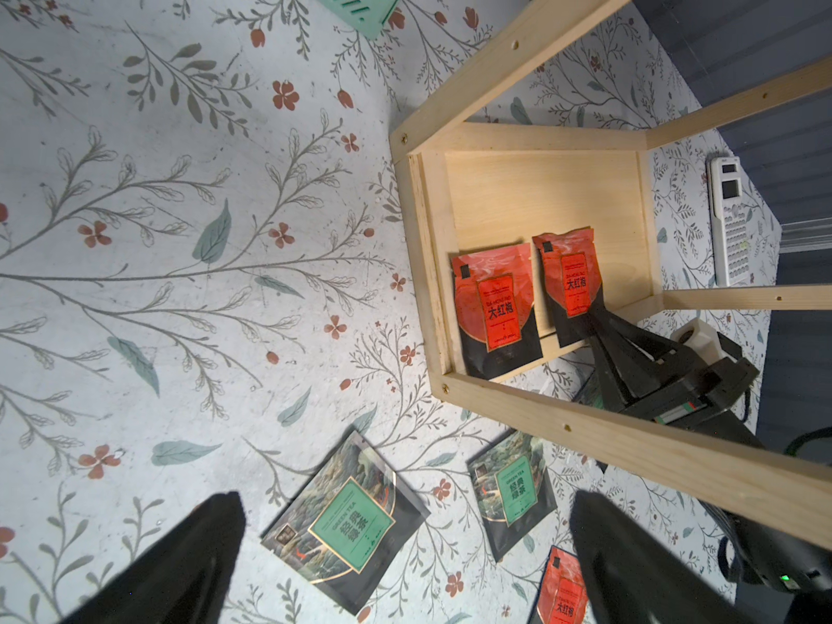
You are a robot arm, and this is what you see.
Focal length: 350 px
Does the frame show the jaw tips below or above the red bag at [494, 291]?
In the frame, the jaw tips are below the red bag at [494, 291].
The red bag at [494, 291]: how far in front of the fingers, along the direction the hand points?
176 mm more.
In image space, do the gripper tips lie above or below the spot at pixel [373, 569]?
In the photo, the gripper tips are above the spot at pixel [373, 569].
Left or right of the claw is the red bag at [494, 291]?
From what I can see, right.
